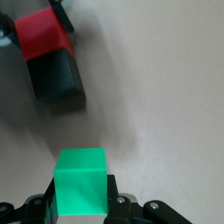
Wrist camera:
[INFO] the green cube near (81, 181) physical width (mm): 35
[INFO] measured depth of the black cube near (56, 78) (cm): 15.4
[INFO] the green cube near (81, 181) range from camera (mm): 123
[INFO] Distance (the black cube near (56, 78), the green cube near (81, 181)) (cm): 8.2
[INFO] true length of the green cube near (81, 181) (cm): 5.1
